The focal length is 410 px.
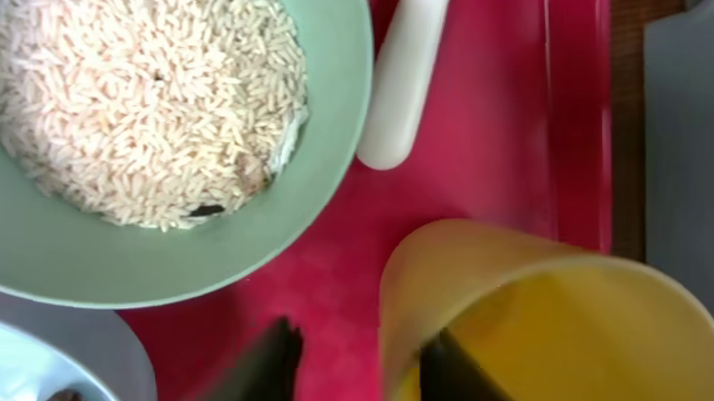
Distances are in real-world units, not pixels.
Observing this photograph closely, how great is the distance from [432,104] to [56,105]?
0.391 ft

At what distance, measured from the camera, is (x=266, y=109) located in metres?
0.130

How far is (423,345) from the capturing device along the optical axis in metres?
0.083

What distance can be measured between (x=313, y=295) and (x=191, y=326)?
1.83 inches

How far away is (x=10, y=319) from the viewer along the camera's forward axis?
10.0 cm

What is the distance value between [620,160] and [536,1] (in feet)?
0.250

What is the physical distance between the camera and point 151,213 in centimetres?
12.8

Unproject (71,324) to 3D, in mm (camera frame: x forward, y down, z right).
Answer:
(114, 34, -79)

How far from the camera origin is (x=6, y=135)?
4.55 inches

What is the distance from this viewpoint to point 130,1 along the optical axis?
115 mm

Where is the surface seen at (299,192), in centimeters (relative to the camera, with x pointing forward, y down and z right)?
(11.6, -0.2, -1.6)

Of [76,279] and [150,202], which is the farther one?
[150,202]

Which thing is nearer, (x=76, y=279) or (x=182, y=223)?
(x=76, y=279)

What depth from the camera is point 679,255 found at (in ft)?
0.555

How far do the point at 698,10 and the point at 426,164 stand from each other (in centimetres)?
10.8

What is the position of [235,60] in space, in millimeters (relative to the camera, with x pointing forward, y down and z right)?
(124, -42, -37)

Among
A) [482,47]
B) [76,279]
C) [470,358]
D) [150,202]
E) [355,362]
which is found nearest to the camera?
[470,358]

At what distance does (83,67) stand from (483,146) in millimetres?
135

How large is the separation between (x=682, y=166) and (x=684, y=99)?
26mm

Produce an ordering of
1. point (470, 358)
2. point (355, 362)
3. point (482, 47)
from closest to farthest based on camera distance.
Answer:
point (470, 358)
point (482, 47)
point (355, 362)

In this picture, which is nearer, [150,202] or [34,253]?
[34,253]

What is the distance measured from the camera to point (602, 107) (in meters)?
0.149

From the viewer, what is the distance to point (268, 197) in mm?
127
